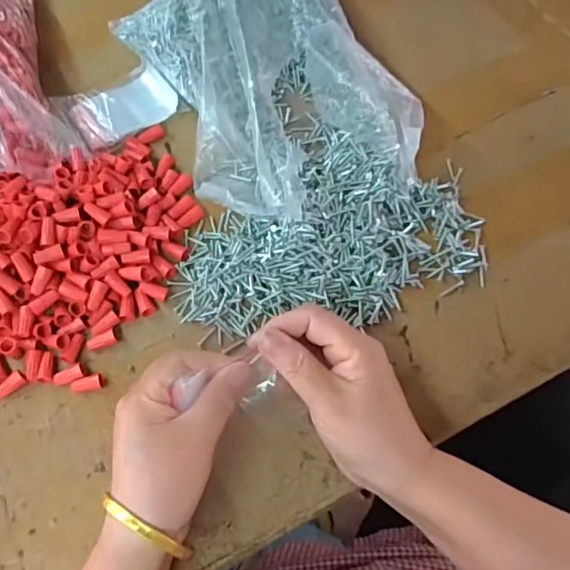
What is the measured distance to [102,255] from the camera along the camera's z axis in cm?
40.9

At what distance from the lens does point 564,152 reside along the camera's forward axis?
503 mm

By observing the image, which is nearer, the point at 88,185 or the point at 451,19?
the point at 88,185

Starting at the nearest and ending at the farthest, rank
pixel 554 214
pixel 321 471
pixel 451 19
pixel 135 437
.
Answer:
pixel 135 437 < pixel 321 471 < pixel 554 214 < pixel 451 19

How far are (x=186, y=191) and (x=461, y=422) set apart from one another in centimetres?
27.0

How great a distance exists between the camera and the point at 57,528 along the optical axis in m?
0.35

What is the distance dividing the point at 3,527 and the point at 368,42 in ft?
1.68

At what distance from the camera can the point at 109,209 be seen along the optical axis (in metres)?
0.41

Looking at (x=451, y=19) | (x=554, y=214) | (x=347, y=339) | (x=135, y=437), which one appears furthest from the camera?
(x=451, y=19)

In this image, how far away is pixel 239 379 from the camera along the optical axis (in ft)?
1.11

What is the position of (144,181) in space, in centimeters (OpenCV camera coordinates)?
(-11.6, -8.5, 43.9)

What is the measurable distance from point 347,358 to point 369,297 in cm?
9.7

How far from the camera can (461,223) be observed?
45.6 centimetres

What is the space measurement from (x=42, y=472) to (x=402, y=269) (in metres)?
0.30

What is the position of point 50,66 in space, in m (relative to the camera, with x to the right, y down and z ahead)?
(-0.227, -0.212, 0.503)

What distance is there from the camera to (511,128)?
1.681ft

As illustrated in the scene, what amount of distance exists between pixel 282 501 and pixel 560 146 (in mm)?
375

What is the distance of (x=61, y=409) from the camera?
37.8 centimetres

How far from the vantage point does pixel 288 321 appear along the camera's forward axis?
13.55 inches

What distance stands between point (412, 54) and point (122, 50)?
275mm

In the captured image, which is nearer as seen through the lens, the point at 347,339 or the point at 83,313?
the point at 347,339

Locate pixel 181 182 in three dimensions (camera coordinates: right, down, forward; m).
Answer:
(-0.089, -0.087, 0.455)

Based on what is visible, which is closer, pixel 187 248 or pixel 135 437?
pixel 135 437
